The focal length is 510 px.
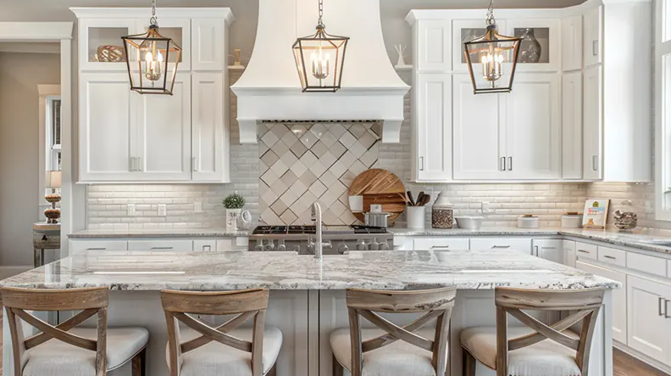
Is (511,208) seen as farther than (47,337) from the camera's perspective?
Yes

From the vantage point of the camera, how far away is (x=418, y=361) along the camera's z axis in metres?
2.08

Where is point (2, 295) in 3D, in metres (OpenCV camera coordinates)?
(-1.35, 0.44, 2.01)

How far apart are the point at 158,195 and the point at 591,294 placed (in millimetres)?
4103

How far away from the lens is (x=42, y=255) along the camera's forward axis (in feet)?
19.4

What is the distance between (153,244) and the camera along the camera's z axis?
14.5 feet

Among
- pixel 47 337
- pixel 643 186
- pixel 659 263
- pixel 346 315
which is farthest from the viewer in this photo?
pixel 643 186

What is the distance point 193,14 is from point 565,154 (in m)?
3.69

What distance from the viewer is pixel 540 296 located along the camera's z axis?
6.63 ft

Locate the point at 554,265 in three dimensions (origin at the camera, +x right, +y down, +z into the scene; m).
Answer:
(1.13, 0.40, 2.68)

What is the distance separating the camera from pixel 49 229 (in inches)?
222

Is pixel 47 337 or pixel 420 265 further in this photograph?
pixel 420 265

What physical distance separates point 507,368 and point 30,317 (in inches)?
76.5

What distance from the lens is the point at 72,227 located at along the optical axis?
16.3 feet

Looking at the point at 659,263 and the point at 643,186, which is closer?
the point at 659,263

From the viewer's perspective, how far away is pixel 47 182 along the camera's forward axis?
562 centimetres

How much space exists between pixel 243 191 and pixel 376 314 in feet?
10.4

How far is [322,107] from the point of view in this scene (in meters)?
4.50

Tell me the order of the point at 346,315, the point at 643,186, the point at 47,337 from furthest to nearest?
the point at 643,186 → the point at 346,315 → the point at 47,337

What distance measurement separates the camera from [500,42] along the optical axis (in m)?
2.99

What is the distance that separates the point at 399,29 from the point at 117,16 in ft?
8.89

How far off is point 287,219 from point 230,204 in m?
0.63

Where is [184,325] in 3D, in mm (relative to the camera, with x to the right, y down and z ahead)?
(-719, 652, 2380)
